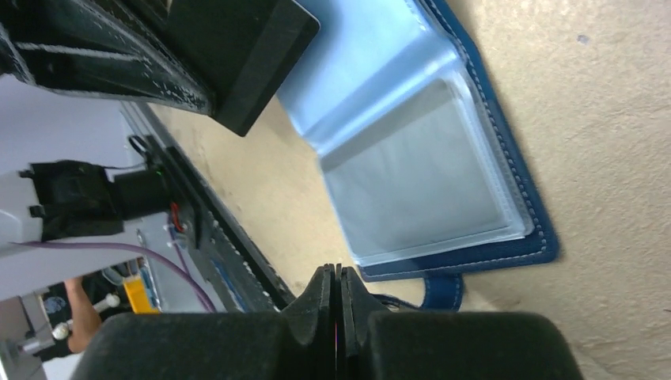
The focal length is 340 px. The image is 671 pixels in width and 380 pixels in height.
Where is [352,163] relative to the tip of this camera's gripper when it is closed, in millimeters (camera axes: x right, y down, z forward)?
(7, -41, 17)

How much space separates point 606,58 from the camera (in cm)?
9.1

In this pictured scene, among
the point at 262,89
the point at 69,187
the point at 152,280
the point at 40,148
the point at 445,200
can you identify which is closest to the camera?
the point at 445,200

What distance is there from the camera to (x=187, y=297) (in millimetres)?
597

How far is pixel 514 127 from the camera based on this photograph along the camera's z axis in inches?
4.47

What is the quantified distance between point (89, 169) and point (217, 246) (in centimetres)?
18.1

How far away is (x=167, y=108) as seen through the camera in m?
0.43

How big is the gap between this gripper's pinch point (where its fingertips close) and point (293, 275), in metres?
0.13

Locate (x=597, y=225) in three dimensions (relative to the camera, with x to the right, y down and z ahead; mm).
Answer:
(77, 9, 102)

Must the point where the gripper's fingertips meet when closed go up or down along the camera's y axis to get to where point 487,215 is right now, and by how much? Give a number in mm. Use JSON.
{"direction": "up", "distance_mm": 19}

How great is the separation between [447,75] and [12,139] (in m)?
0.75

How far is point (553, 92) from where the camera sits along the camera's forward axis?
4.03 inches

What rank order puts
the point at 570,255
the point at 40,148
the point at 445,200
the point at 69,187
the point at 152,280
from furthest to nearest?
the point at 152,280 > the point at 40,148 > the point at 69,187 > the point at 445,200 > the point at 570,255

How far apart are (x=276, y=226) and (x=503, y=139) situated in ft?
0.64

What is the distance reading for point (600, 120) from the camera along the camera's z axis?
0.313 ft

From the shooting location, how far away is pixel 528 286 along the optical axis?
0.12 metres

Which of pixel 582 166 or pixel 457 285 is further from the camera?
pixel 457 285

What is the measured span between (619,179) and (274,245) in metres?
0.24

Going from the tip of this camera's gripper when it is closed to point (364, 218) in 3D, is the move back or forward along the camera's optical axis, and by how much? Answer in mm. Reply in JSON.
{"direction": "forward", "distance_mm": 21}

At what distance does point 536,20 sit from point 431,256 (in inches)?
3.60

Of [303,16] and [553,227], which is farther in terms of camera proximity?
[303,16]

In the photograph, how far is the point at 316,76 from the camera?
0.16 m

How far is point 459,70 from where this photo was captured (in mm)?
115

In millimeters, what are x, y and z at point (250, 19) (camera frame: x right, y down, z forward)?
(-38, -72, 140)

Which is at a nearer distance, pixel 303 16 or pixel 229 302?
pixel 303 16

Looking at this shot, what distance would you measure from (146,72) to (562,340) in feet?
0.60

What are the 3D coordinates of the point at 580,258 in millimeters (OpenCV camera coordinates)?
(76, 20, 108)
